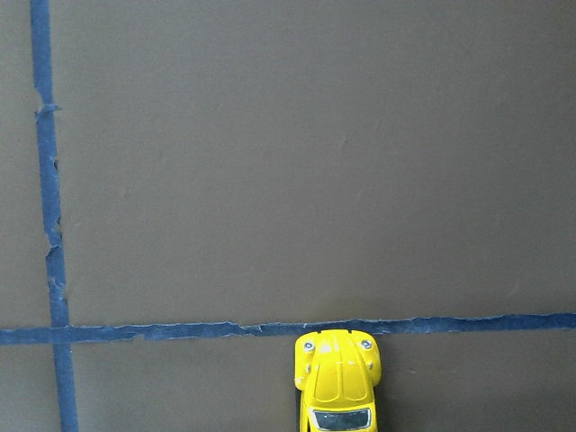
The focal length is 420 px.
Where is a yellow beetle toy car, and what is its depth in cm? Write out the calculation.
Location: (337, 362)
Endpoints: (294, 380), (379, 380)
Span in the image = 379 - 294 = 85 px
Physical span ≈ 4.6 cm
Distance from the camera = focal length * physical span / span in the image = 420 * 4.6 / 85 = 22.7 cm
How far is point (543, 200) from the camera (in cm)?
24.3
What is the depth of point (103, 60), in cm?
22.8
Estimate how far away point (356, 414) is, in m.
0.217
